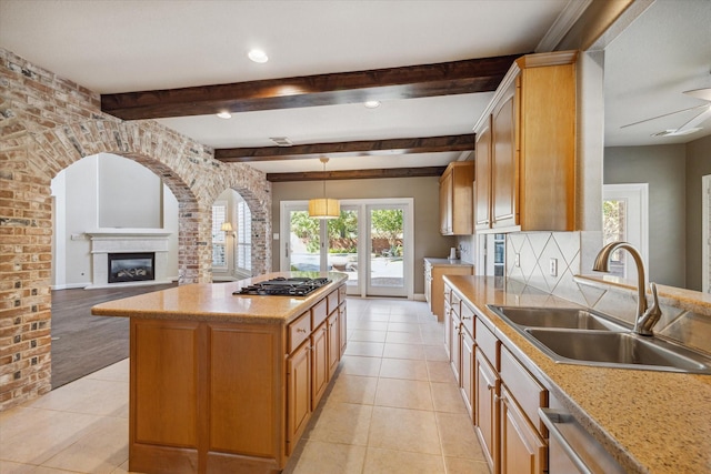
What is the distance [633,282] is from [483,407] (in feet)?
3.40

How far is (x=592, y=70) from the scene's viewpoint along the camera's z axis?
1.71 m

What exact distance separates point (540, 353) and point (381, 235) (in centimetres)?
538

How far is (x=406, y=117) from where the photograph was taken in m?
3.51

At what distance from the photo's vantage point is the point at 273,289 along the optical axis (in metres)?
2.28

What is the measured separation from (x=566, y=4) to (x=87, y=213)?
9.92 meters

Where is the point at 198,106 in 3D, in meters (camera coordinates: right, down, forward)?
(-1.44, -1.20, 2.89)

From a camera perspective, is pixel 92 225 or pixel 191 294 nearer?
pixel 191 294

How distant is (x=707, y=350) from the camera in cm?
107

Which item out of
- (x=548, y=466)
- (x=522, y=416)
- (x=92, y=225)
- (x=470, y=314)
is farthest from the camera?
(x=92, y=225)

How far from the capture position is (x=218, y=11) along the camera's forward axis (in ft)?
6.11

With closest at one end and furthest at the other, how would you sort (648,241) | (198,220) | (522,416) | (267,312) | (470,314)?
(522,416) → (267,312) → (470,314) → (648,241) → (198,220)

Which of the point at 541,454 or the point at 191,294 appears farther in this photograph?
the point at 191,294

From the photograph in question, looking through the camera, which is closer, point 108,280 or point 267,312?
point 267,312

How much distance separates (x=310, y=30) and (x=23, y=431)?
3233 mm

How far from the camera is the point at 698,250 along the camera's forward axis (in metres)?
2.49

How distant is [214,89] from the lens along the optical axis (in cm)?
279

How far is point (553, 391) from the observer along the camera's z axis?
924 millimetres

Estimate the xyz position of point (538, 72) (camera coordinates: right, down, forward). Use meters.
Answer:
(1.02, -0.92, 1.77)

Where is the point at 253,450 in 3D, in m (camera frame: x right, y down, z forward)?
(-0.53, 1.12, 1.66)

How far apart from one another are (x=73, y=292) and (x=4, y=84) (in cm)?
658

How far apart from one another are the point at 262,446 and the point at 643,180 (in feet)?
11.4

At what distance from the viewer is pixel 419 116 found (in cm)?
347
